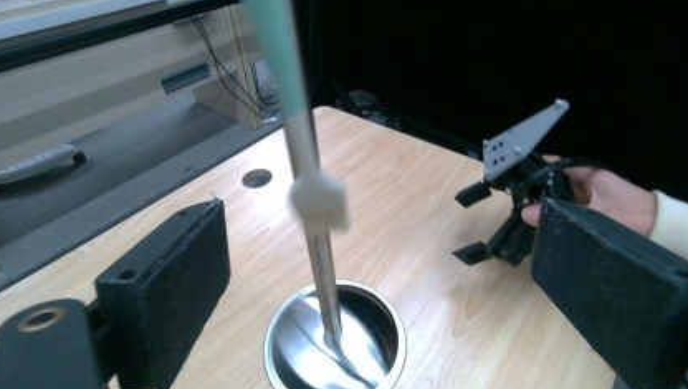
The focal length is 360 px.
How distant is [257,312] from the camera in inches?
15.91

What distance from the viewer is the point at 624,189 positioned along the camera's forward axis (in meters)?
0.334

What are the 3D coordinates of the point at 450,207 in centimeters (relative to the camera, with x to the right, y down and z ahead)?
(15.1, 1.9, 51.1)

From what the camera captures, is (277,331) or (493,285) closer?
(277,331)

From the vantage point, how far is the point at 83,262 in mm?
472

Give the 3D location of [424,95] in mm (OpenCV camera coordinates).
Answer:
(274, -340, 1230)

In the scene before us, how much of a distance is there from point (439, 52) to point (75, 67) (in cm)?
116.8

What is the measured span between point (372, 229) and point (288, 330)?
177mm

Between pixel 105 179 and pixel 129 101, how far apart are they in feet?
1.498

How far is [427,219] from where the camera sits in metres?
0.497

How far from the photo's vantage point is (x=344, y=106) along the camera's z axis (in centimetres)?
160.3

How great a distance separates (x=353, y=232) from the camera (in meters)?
0.488

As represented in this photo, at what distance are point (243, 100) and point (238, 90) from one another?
0.177 feet

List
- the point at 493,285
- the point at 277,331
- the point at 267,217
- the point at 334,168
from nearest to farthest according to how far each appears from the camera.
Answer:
the point at 277,331 → the point at 493,285 → the point at 267,217 → the point at 334,168

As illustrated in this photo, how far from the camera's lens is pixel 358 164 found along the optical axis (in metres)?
0.599

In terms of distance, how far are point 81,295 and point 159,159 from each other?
1.383m

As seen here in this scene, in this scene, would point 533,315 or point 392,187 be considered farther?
point 392,187

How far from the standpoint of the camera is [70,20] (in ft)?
3.555

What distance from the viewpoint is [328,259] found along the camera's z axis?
28.1 centimetres

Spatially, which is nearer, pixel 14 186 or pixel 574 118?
pixel 574 118

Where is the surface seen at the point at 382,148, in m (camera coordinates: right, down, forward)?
(0.068, -0.081, 0.630)

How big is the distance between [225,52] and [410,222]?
1359 mm

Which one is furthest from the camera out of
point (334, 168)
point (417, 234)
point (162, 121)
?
point (162, 121)
